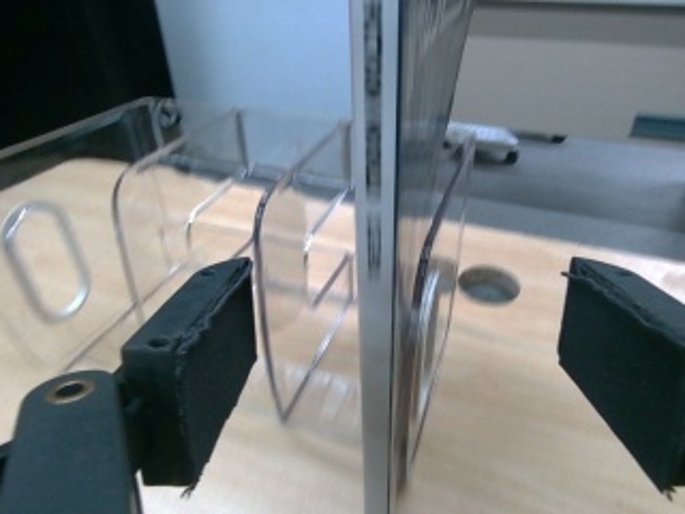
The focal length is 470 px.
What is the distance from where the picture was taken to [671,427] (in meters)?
0.067

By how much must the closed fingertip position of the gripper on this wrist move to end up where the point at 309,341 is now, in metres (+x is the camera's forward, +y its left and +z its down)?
(0.221, 0.039, 0.054)

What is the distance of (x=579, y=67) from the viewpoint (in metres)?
1.232

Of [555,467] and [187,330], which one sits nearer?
[187,330]

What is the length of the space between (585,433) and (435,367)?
9.5 cm

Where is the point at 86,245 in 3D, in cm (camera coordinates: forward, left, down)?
(32.1, 17.1, -0.8)

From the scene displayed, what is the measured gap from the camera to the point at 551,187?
5.788ft

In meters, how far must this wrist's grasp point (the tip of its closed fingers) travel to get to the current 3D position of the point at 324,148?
0.179

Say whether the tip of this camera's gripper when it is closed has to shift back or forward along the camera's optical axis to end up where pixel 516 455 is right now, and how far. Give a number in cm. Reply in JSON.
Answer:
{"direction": "forward", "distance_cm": 14.2}

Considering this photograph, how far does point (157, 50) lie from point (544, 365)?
1737 mm

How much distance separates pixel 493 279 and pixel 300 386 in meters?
0.181

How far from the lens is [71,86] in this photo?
1.541 meters

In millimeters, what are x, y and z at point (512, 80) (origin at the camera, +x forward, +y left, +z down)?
(1323, -496, -515)

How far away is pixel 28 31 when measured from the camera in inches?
55.26

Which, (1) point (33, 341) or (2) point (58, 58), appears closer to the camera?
(1) point (33, 341)

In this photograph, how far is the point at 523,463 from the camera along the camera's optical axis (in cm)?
24.9

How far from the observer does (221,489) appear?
0.817 ft

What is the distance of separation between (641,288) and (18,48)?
1.758 meters

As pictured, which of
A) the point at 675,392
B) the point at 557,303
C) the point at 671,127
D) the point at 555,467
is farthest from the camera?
the point at 671,127

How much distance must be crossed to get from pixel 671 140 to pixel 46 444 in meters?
1.558

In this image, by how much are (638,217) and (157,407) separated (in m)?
1.847

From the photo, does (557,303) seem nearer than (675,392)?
No

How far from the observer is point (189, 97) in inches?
72.20

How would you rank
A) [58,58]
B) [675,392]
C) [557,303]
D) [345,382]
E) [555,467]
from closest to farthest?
[675,392]
[555,467]
[345,382]
[557,303]
[58,58]

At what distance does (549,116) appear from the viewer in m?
1.338

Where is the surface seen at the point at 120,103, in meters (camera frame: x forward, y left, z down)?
(1.634, 0.757, -0.526)

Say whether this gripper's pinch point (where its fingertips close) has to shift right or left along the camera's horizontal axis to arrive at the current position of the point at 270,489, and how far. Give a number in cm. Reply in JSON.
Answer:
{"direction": "left", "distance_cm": 5.3}
